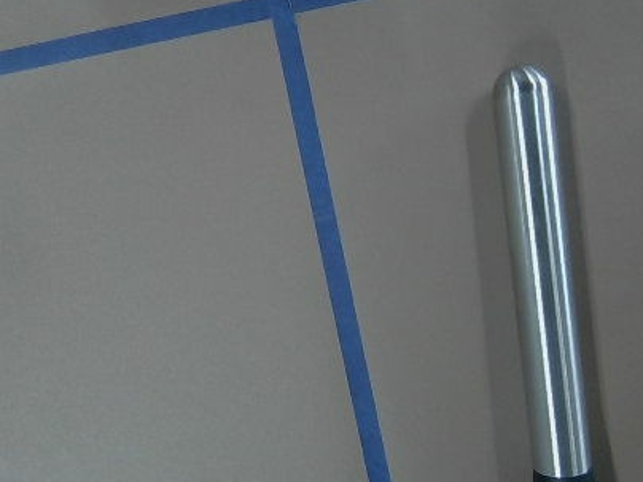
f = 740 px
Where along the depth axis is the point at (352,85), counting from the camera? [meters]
0.320 meters
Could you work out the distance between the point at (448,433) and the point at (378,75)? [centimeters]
16.4 centimeters
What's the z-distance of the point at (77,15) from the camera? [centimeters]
31.8 centimeters
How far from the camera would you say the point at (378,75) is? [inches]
12.6 inches
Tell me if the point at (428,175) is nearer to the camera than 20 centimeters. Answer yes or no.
No
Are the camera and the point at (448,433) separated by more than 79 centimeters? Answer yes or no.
No
